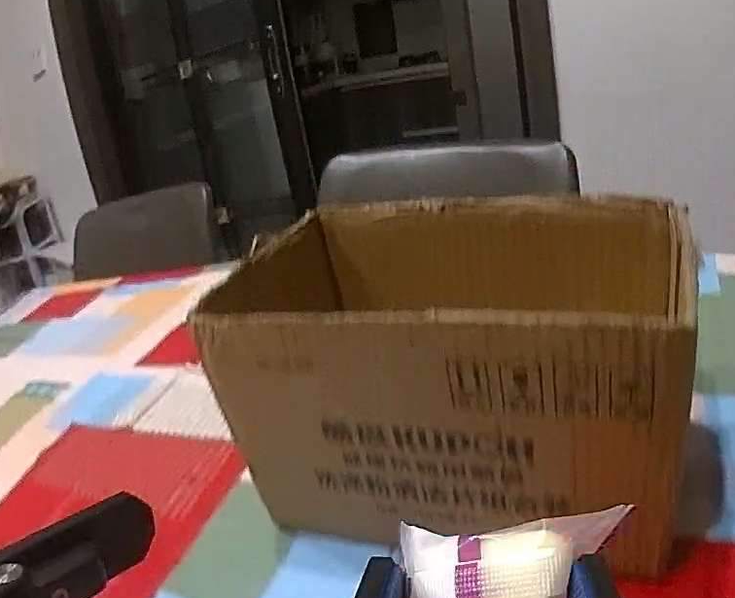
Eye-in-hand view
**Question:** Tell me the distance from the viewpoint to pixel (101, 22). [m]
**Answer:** It's about 1.810 m away.

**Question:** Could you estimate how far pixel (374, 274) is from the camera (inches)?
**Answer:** Pixel (374, 274) sits about 16.0 in away.

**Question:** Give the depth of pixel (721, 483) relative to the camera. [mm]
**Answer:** 295 mm from the camera.

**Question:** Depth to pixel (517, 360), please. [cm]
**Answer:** 22.0 cm or so.

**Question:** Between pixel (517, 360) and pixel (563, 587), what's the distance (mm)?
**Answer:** About 128 mm.

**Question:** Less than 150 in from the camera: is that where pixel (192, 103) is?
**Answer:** Yes.

